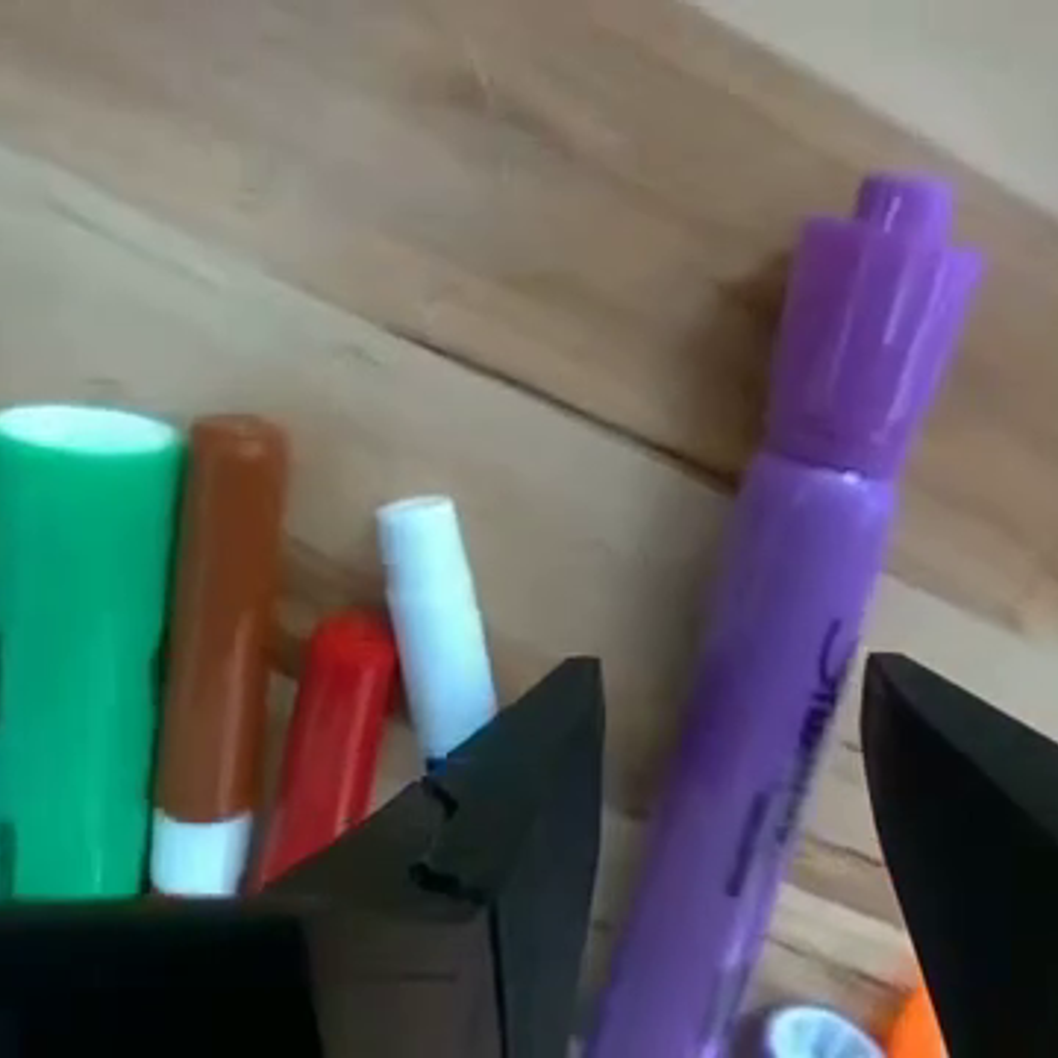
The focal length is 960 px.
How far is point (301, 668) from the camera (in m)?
0.114
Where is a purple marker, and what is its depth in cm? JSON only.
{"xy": [783, 636], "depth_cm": 10.2}
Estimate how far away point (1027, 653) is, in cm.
12.1
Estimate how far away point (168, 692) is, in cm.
10.7
